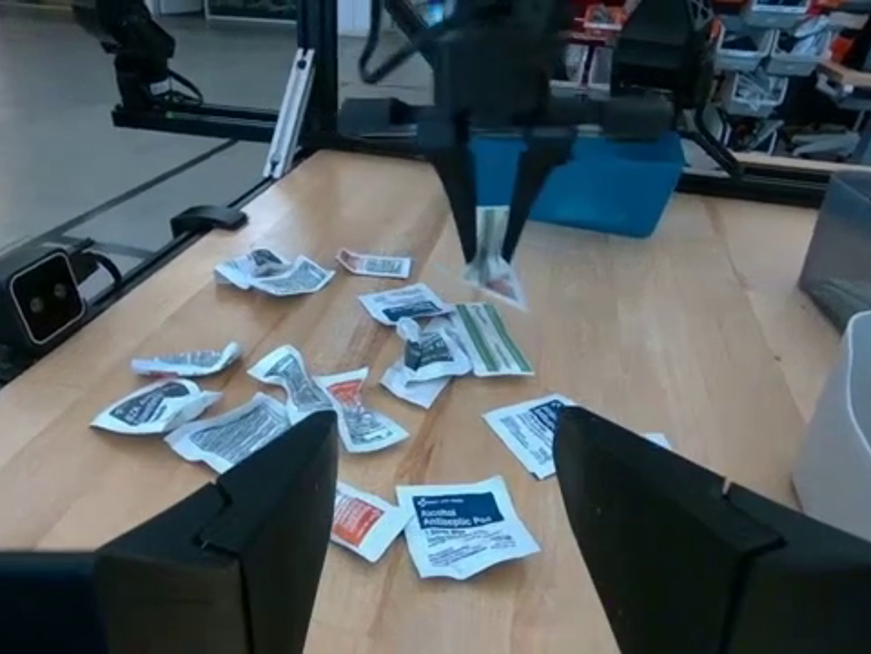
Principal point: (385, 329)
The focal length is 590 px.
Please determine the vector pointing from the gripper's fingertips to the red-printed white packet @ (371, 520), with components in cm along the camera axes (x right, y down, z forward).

(-1.8, 6.2, 13.7)

